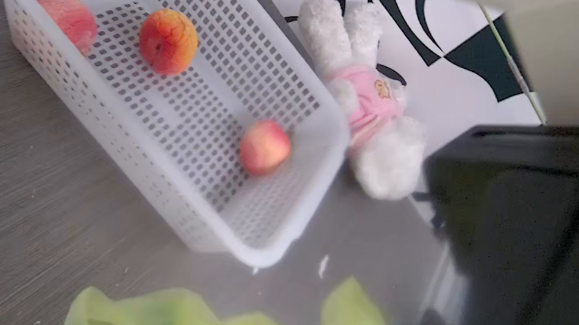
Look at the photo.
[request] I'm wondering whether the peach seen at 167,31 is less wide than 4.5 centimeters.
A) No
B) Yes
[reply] A)
